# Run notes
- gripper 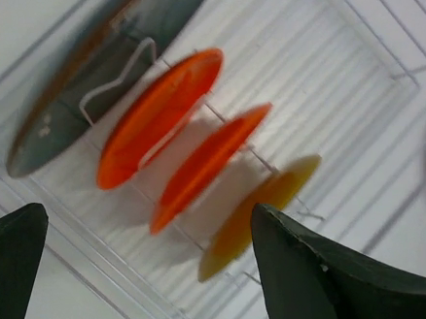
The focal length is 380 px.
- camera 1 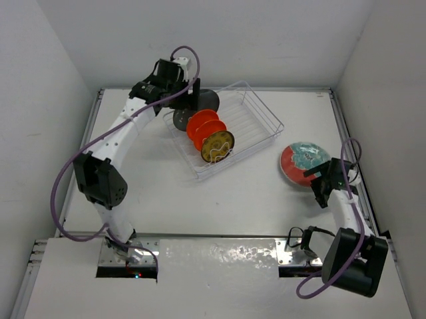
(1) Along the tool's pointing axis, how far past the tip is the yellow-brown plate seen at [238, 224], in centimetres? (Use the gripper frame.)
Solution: About 6.7 centimetres.
